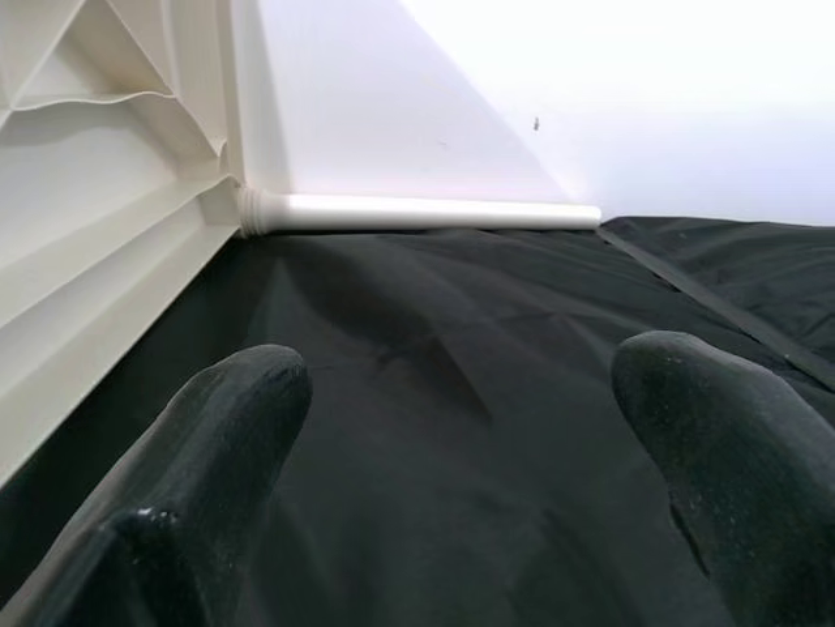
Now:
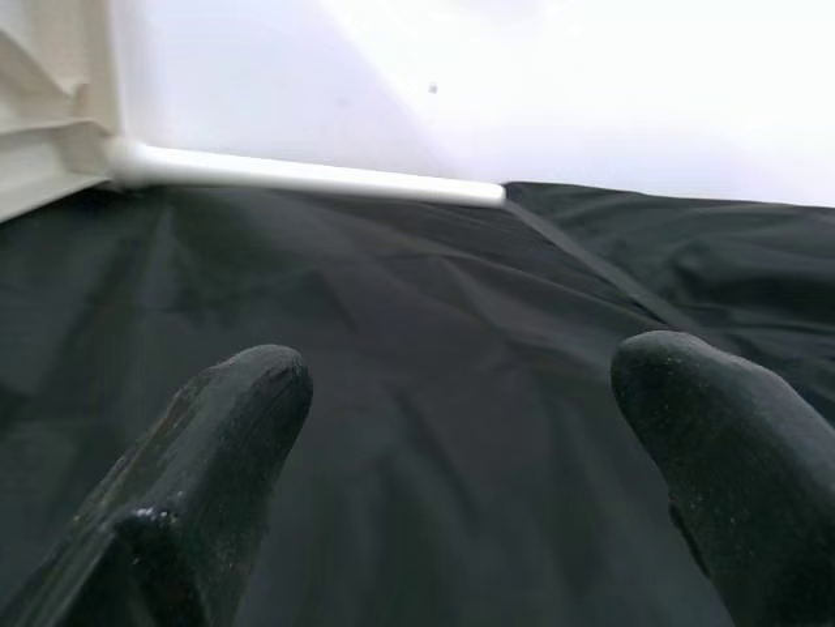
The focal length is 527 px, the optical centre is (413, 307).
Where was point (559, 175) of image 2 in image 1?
[673, 205]
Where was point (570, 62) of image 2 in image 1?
[686, 86]
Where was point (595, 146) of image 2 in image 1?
[714, 173]
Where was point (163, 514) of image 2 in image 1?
on the gripper
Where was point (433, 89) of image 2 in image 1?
[538, 125]
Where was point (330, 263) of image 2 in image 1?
[452, 324]
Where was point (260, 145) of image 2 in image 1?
[367, 190]
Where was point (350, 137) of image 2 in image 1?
[454, 178]
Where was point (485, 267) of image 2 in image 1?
[614, 325]
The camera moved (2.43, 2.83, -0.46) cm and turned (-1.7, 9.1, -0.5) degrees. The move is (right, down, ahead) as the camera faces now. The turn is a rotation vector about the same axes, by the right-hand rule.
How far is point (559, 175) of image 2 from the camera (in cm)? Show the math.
In image 1: (673, 205)
Lens distortion: small
With the camera's turn undone = (673, 205) rotated by (1.7, -9.1, 0.5) degrees = (578, 197)
Parallax in y = 197 − 175 = 22 px
Pixels from centre = 197 − 307 = -110 px
Depth = (focal length × move down − pixels from centre × move ahead) ÷ parallax = (527 × 2.83 − (-110) × (-0.46)) ÷ 22 = (1491.41 − 50.6) ÷ 22 = 1440.81 ÷ 22 = 65.5 cm
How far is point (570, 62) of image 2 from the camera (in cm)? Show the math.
In image 1: (686, 86)
Lens distortion: small
With the camera's turn undone = (686, 86) rotated by (1.7, -9.1, 0.5) degrees = (592, 85)
Parallax in y = 85 − 62 = 23 px
Pixels from centre = 85 − 307 = -222 px
Depth = (focal length × move down − pixels from centre × move ahead) ÷ parallax = (527 × 2.83 − (-222) × (-0.46)) ÷ 23 = (1491.41 − 102.12) ÷ 23 = 1389.29 ÷ 23 = 60.4 cm
